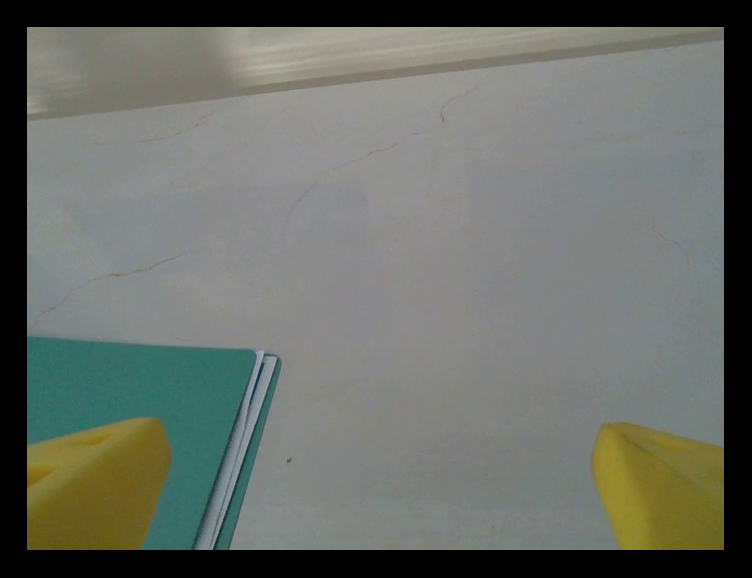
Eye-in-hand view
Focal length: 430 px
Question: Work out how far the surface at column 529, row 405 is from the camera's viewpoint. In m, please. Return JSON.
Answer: {"answer_m": 0.171}

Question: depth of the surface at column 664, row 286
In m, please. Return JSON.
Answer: {"answer_m": 0.200}

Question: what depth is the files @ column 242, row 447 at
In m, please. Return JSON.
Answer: {"answer_m": 0.177}

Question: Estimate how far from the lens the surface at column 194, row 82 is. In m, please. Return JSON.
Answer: {"answer_m": 0.423}

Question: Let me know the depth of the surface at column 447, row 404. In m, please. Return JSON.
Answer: {"answer_m": 0.177}

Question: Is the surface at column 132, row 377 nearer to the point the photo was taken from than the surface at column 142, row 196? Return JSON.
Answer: {"answer": true}

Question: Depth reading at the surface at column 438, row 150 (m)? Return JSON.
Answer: {"answer_m": 0.300}

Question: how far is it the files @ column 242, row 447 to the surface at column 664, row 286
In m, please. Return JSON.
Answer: {"answer_m": 0.204}

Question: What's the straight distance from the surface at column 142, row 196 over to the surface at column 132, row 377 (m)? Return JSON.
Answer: {"answer_m": 0.167}

